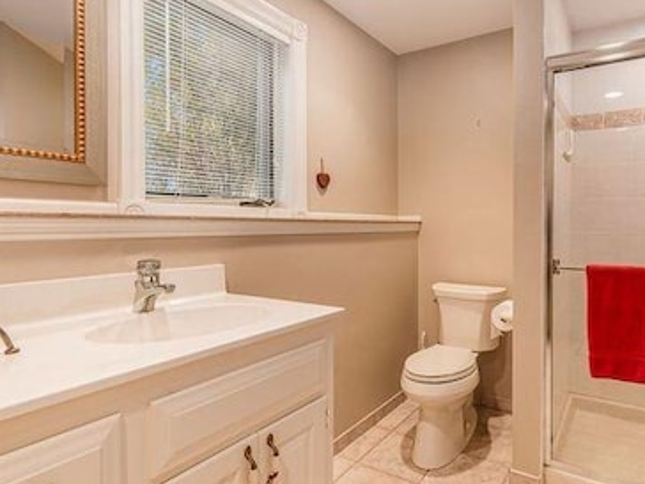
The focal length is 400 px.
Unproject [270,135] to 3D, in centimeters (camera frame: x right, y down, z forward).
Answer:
(-20, -50, 196)

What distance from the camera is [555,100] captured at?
157cm

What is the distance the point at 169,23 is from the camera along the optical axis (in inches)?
62.2

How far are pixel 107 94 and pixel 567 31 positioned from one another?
221cm

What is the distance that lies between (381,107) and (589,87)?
1.20 m

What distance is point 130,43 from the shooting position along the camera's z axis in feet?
4.67

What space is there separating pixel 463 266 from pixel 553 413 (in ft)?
3.21

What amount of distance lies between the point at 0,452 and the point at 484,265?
2154 mm

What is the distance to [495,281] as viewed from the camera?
225cm

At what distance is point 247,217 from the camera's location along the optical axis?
5.45 feet

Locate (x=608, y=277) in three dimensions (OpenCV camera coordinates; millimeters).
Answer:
(1214, 151, 1464)

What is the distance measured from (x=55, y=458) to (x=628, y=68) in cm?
256

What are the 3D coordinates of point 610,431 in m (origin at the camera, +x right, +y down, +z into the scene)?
(1.49, 0.98, 1.80)

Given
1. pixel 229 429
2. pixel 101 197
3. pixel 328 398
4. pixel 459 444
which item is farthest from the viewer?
pixel 459 444

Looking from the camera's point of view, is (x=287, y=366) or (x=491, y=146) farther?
(x=491, y=146)

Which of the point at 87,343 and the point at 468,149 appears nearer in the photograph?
the point at 87,343

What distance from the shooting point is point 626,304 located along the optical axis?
1.43 m

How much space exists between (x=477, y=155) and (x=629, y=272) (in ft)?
3.71

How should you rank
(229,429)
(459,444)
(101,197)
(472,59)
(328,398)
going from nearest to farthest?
(229,429) → (328,398) → (101,197) → (459,444) → (472,59)

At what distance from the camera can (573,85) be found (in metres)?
1.77

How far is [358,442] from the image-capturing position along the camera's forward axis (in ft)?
7.06

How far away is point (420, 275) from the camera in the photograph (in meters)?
2.59

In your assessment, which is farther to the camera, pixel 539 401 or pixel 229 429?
pixel 539 401
